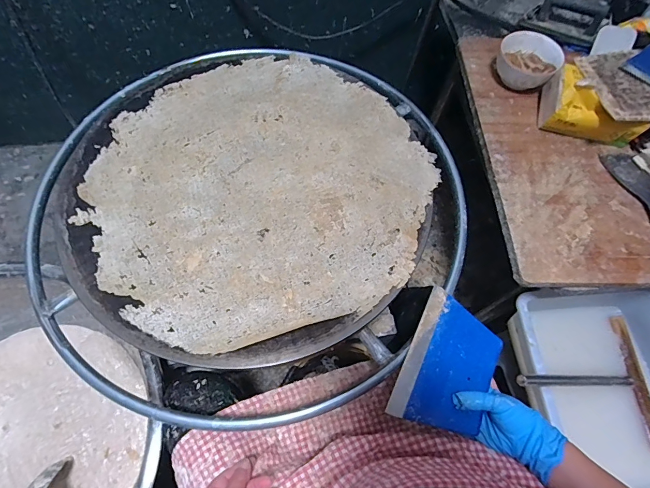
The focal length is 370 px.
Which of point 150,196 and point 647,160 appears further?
point 647,160

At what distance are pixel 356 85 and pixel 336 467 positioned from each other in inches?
24.61

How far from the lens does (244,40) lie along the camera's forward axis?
1.04m

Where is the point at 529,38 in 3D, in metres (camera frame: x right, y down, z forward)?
(0.406, -0.407, 0.731)

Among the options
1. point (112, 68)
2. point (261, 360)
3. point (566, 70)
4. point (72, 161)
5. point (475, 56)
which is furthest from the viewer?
point (112, 68)

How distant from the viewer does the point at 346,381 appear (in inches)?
23.22

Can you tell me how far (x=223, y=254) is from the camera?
1.749 feet

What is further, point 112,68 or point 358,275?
point 112,68

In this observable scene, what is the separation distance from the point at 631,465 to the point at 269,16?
48.93 inches

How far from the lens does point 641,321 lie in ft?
2.30

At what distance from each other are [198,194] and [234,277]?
15.5cm

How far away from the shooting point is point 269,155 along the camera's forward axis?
2.018 feet

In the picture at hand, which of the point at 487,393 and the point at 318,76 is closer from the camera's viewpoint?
the point at 487,393

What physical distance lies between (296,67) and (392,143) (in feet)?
0.80

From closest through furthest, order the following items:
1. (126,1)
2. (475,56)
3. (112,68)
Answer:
(475,56) → (126,1) → (112,68)

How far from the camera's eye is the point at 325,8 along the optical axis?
3.281ft

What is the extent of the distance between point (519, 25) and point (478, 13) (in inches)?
4.05

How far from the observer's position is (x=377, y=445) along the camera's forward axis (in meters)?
0.49

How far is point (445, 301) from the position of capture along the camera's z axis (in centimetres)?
55.0

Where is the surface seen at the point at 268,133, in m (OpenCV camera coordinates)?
(-0.097, -0.190, 0.636)

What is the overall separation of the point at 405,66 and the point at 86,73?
3.087 ft

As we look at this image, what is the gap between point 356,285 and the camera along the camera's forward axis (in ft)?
1.72

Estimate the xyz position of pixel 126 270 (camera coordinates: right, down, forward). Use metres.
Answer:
(-0.278, 0.037, 0.515)
